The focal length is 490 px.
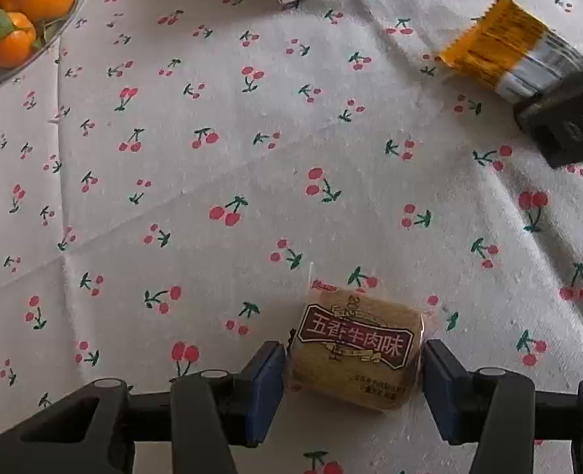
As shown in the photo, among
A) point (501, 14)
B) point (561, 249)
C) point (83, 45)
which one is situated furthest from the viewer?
point (83, 45)

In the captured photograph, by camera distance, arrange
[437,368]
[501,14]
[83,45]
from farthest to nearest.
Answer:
[83,45] → [501,14] → [437,368]

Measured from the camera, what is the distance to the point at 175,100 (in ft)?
0.805

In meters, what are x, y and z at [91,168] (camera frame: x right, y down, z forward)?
(-0.106, -0.036, 0.241)

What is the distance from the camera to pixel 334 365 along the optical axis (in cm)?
14.1

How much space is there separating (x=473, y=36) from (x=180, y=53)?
0.528ft

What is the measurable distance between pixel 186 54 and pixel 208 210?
0.351ft

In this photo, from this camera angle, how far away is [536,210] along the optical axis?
0.171 meters

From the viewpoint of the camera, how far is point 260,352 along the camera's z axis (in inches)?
5.32

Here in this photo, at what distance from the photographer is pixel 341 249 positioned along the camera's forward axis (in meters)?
0.187

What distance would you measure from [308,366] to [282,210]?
7.7 cm

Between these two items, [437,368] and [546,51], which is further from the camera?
[546,51]

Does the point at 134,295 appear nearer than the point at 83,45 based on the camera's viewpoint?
Yes

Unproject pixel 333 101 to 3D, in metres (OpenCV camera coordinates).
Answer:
(0.018, -0.063, 0.219)

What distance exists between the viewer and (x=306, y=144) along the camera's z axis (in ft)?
0.695

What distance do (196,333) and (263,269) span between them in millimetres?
37

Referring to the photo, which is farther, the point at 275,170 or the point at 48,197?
the point at 48,197

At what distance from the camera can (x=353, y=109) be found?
214 mm

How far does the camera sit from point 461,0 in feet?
0.741

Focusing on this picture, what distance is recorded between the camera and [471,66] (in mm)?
193

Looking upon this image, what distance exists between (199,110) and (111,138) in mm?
53

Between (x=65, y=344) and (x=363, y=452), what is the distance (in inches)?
5.39

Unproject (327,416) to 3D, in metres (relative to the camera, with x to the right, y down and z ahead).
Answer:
(0.012, 0.062, 0.160)
